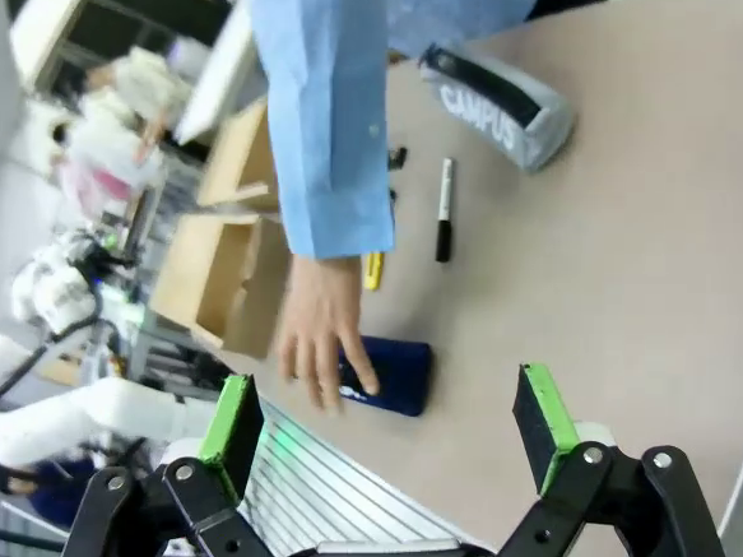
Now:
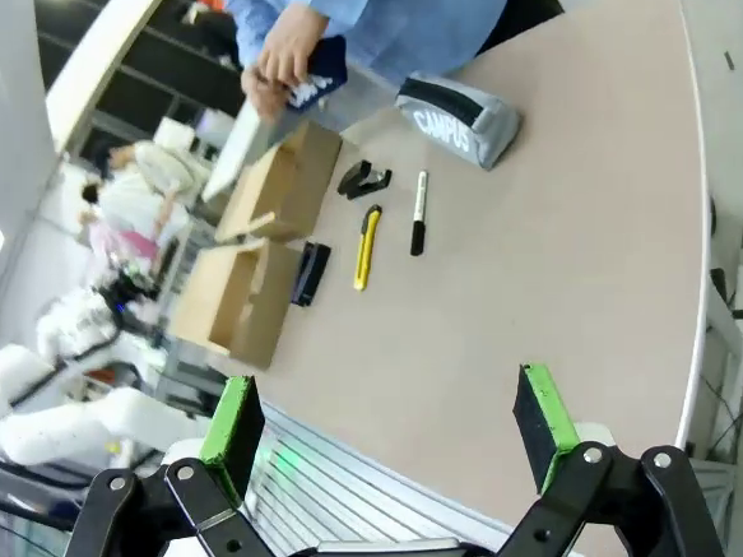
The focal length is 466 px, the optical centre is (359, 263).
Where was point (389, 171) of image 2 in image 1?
[404, 149]
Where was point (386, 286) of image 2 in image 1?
[405, 292]
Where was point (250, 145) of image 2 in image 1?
[230, 83]
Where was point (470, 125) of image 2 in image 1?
[523, 125]
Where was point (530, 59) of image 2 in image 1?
[586, 44]
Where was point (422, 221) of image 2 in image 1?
[449, 221]
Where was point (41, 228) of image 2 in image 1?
[9, 170]
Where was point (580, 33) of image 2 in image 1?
[650, 26]
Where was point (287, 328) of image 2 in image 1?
[284, 319]
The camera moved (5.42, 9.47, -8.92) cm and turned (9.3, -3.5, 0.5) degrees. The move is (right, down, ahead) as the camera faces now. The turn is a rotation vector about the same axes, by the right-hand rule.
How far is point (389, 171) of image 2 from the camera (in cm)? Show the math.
Same point in image 1: (404, 149)
Lens distortion: small
Corrected for the turn = (404, 149) rotated by (-9.3, 3.5, -0.5) degrees = (431, 226)
Shift in y = 226 - 171 = 55 px
Pixels from centre = 226 - 263 = -37 px
Depth = (focal length * move down - pixels from centre * move ahead) / shift = (466 * 9.47 - (-37) * (-8.92)) / 55 = (4413.02 - 330.04) / 55 = 4082.98 / 55 = 74.2 cm
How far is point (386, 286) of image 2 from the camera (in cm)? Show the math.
Same point in image 1: (405, 292)
Lens distortion: small
Corrected for the turn = (405, 292) rotated by (-9.3, 3.5, -0.5) degrees = (436, 369)
Shift in y = 369 - 286 = 83 px
Pixels from centre = 369 - 263 = 106 px
Depth = (focal length * move down - pixels from centre * move ahead) / shift = (466 * 9.47 - 106 * (-8.92)) / 83 = (4413.02 - (-945.52)) / 83 = 5358.54 / 83 = 64.6 cm
